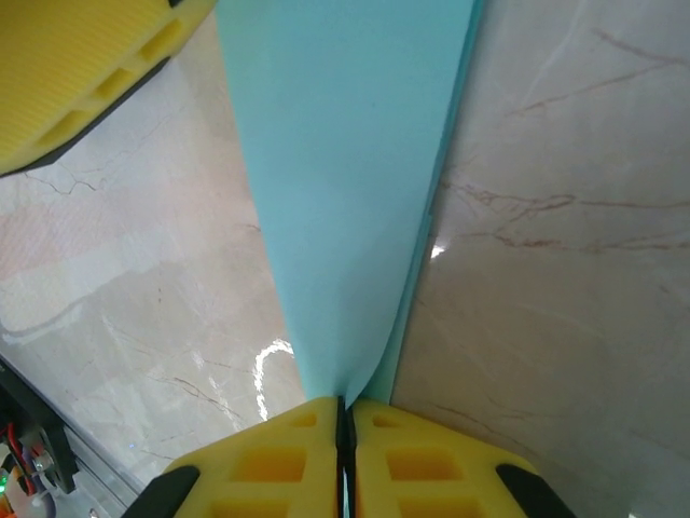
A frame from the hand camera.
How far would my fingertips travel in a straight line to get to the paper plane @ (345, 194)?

Right now, the paper plane @ (345, 194) is 5.0 centimeters from the gripper tips.

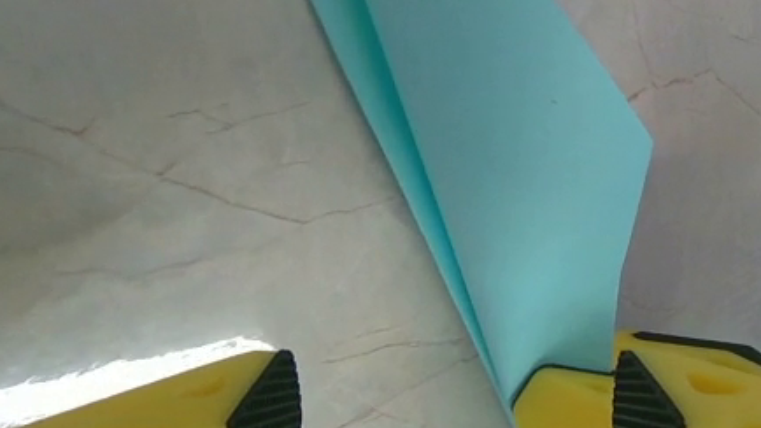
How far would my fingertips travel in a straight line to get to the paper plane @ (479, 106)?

Right now, the paper plane @ (479, 106) is 5.7 centimeters from the gripper tips.

